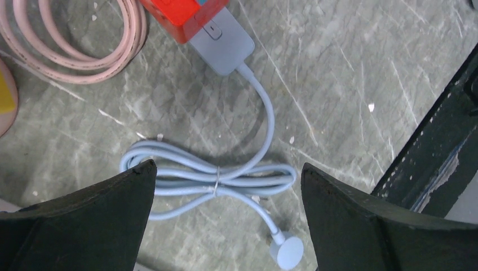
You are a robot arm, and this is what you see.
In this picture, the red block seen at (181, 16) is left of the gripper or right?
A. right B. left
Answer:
B.
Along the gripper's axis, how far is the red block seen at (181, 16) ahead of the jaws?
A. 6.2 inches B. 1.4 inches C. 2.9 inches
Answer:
C.
